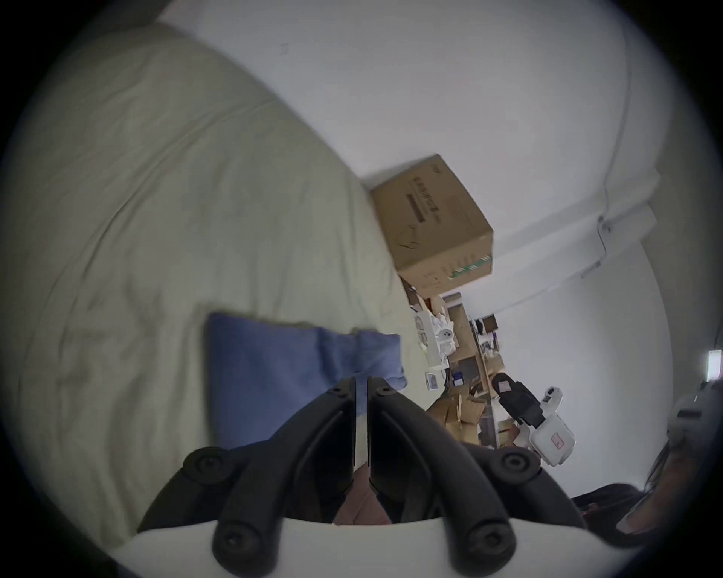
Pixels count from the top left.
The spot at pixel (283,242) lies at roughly 0.347 metres from the camera.
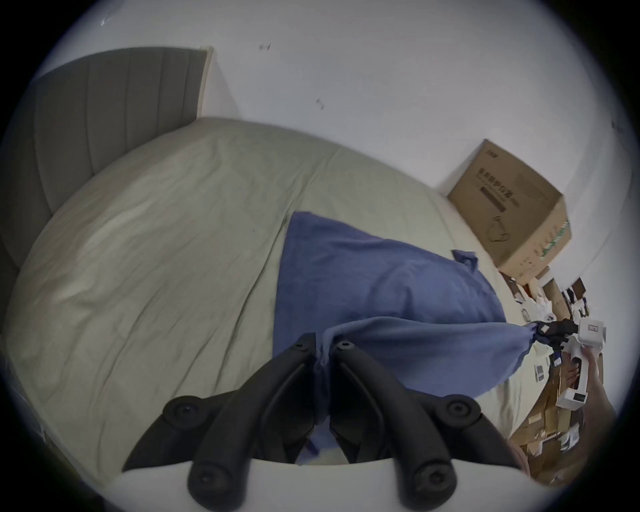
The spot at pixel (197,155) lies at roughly 0.377 metres from the camera.
